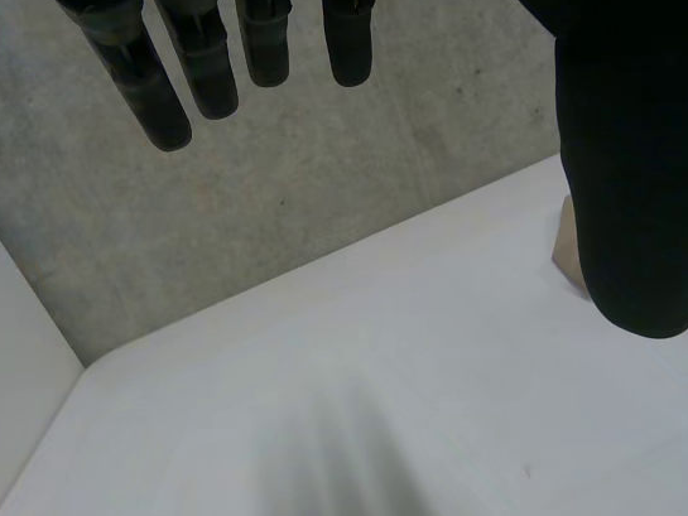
From where this photo was taken, how far away is the surface at [352, 371]? Use a full sentence. -> In camera coordinates, the surface at [352, 371] has a depth of 44.9 centimetres.
Calculate the distance from the surface at [327, 96] to the surface at [244, 293]. Use a full sentence. -> From the surface at [327, 96] to the surface at [244, 293] it is 31.0 centimetres.
quick q: the surface at [66, 222] under 100 centimetres from the cam? -> yes
Figure out whether the surface at [361, 485] or the surface at [244, 293] is nearer the camera. Use a full sentence. -> Of the surface at [244, 293] and the surface at [361, 485], the shallower in depth is the surface at [361, 485].
